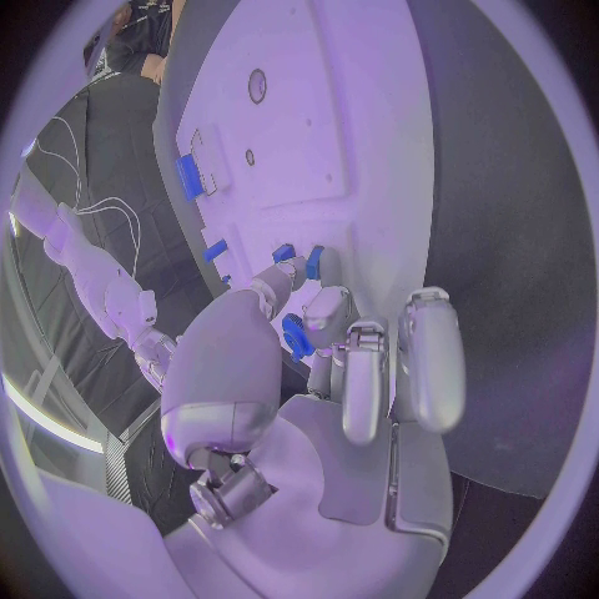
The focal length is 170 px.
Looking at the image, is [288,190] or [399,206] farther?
[288,190]

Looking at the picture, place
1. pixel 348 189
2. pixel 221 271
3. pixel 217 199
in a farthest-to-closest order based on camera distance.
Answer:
pixel 221 271
pixel 217 199
pixel 348 189

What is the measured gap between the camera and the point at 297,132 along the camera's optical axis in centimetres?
9.1

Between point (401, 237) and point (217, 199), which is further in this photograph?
point (217, 199)

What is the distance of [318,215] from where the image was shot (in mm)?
123

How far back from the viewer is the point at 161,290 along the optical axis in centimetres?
89.3

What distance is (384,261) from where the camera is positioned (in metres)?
0.105

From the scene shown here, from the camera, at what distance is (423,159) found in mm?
60

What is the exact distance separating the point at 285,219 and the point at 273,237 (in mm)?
27

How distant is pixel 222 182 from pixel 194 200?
213 mm

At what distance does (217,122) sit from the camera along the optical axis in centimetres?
13.6

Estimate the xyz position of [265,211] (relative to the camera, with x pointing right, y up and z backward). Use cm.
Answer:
(-3.8, 7.3, -16.4)

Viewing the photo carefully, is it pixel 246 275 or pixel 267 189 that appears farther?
pixel 246 275

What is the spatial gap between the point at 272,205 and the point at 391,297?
117 millimetres

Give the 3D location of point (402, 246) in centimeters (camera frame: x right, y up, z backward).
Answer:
(6.2, 2.7, -9.2)

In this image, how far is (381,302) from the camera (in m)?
0.123

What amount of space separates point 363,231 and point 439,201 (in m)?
0.050

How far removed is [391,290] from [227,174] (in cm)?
20.1

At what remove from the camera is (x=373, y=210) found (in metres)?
0.093

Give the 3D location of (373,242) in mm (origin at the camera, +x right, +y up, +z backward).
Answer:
(48, 31, -105)

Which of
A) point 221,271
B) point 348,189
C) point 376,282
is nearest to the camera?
point 348,189

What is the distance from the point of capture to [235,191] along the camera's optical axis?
0.181 meters

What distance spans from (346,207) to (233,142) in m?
0.129
